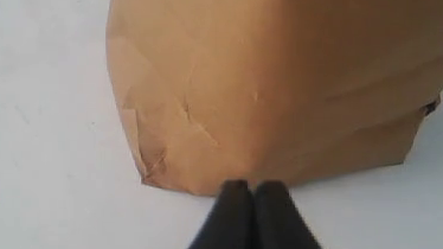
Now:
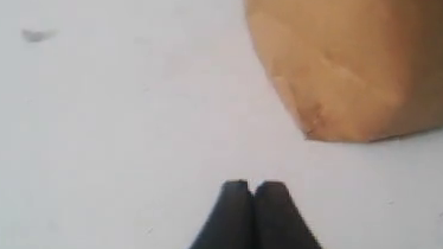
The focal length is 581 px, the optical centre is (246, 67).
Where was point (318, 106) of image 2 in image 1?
[163, 150]
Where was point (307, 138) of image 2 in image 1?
[143, 181]
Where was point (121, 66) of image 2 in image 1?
out of view
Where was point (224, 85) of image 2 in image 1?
[68, 101]
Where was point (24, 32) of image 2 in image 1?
out of view
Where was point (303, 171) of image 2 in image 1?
[135, 216]
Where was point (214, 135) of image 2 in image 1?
[45, 159]
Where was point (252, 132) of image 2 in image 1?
[89, 162]
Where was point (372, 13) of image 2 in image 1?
[238, 89]
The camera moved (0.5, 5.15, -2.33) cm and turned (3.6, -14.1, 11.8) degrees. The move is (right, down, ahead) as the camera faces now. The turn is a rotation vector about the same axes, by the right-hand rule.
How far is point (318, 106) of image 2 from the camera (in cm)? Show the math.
In image 1: (163, 150)
Lens distortion: small
With the camera's turn undone = (163, 150) rotated by (-3.6, 14.1, -11.8) degrees = (328, 188)
Shift in y = 188 - 106 = 82 px
Pixels from centre = 188 - 67 = 121 px
Depth = (focal length * move down - pixels from centre * move ahead) / shift = (581 * 5.15 - 121 * (-2.33)) / 82 = (2992.15 - (-281.93)) / 82 = 3274.08 / 82 = 39.9 cm
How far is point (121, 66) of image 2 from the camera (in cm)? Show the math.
In image 1: out of view, so can't triangulate
Depth by eye ≈ 48.7 cm
